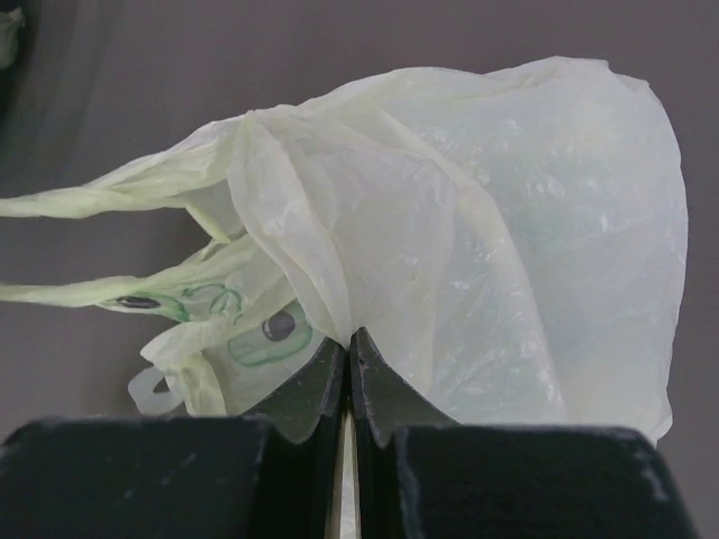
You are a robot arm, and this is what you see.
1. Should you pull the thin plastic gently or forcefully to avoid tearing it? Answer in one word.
Gently
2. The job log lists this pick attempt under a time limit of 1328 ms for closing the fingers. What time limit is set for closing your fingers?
The time limit for closing the fingers is 1328 ms.
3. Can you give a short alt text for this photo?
A dark gripper pinches a crumpled, translucent pale plastic bag above a plain grey surface.
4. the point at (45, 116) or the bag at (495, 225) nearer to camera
bag at (495, 225)
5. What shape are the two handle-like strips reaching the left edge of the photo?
Long and narrow
